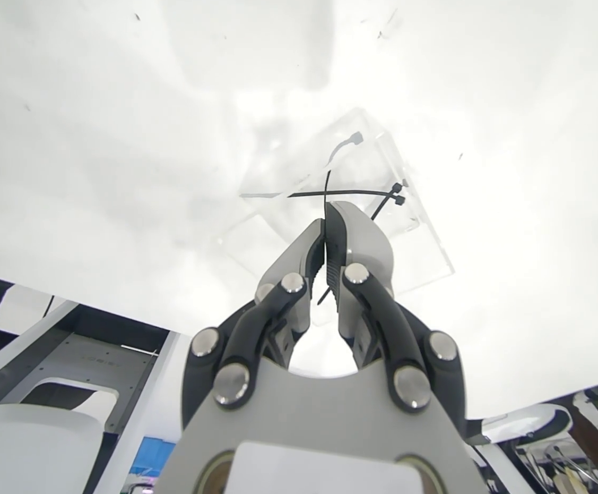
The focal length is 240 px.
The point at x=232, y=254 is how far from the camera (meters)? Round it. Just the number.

0.18

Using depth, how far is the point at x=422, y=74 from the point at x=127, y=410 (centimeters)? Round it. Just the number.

59

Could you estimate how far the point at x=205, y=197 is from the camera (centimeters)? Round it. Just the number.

15

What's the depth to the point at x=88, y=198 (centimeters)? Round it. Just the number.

16

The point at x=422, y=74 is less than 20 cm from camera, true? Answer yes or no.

Yes.

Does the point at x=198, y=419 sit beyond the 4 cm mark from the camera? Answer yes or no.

Yes.

